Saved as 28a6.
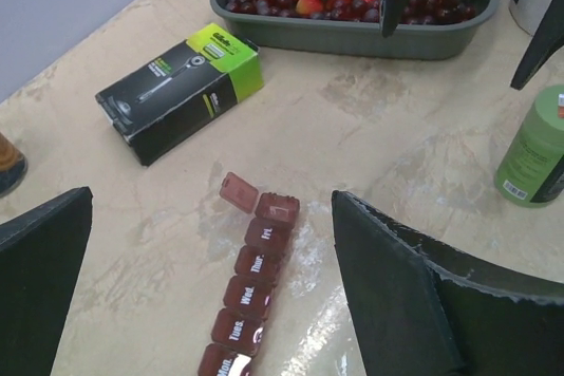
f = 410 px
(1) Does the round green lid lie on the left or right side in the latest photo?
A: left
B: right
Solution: B: right
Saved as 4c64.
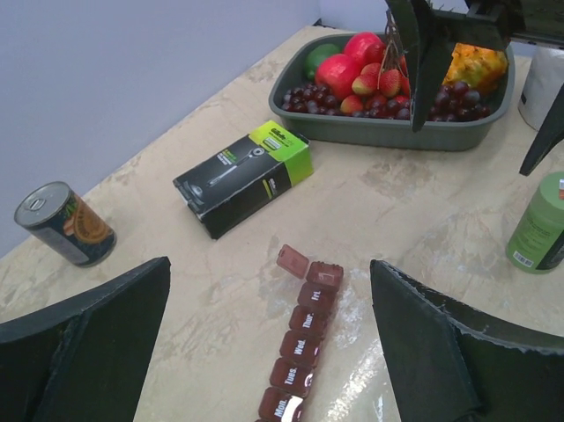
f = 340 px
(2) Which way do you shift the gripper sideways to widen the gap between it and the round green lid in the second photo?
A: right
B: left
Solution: B: left
